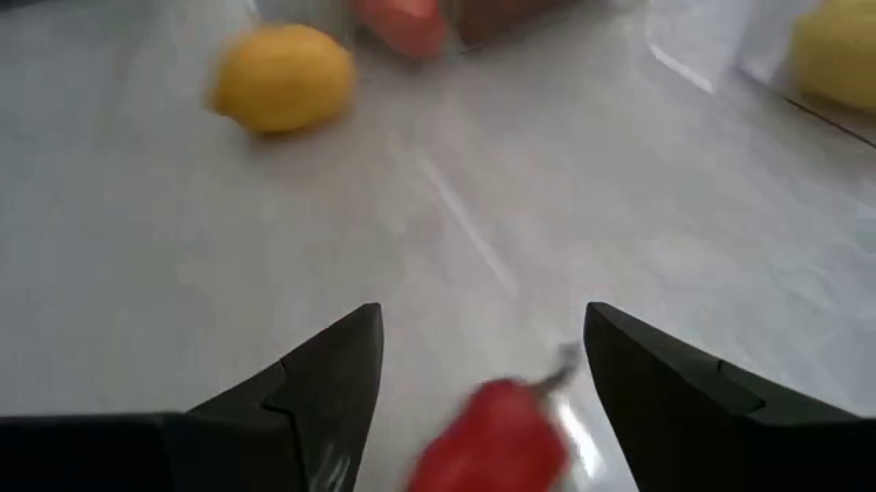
Is it correct to say that the yellow lemon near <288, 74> sits nearer to the camera than the pepper near <497, 453>?
no
Counting objects from the left edge of the photo, would the pepper near <497, 453> be counted before the yellow lemon?
no
If the robot turns its camera a little to the right, does the yellow lemon move toward the middle of the view?
no
If the gripper traveled in a straight line from the camera to each object, which trip would be longer, the pepper near <497, 453> or the yellow lemon?
the yellow lemon
